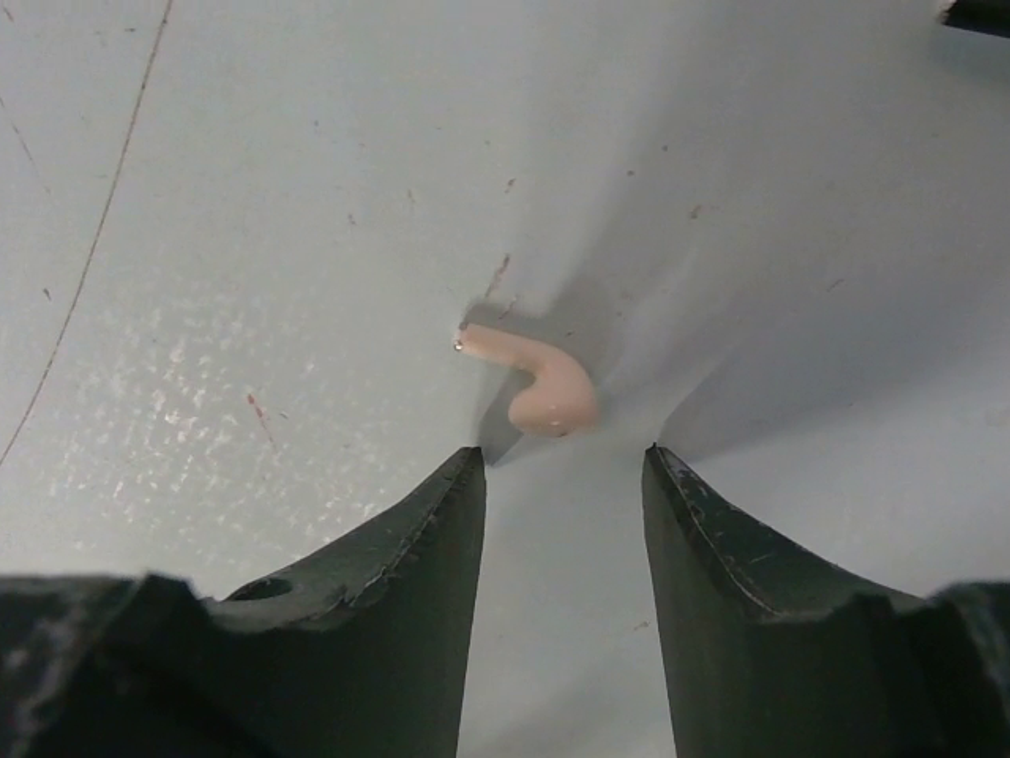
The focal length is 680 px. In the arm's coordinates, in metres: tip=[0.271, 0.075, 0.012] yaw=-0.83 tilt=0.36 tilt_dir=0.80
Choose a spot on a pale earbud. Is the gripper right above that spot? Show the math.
Pale earbud: pixel (553, 409)
Going straight down, the gripper lands at: (563, 454)
Error right in the image ≈ -0.002 m
Error up in the image ≈ 0.013 m
Image right, in the arm's axes = (cos(yaw), sin(yaw)) = (cos(-0.83), sin(-0.83)) = (0.675, -0.738)
Image up, in the arm's axes = (-sin(yaw), cos(yaw)) = (0.738, 0.675)
Move = error right × image right + error up × image up = -0.002 × (0.675, -0.738) + 0.013 × (0.738, 0.675) = (0.008, 0.010) m
Goal = tip + move = (0.271, 0.075) + (0.008, 0.010) = (0.279, 0.085) m
Distance to move = √(0.008² + 0.010²) = 0.013 m
Lined up (within 0.02 m)? 0.013 < 0.02, so yes
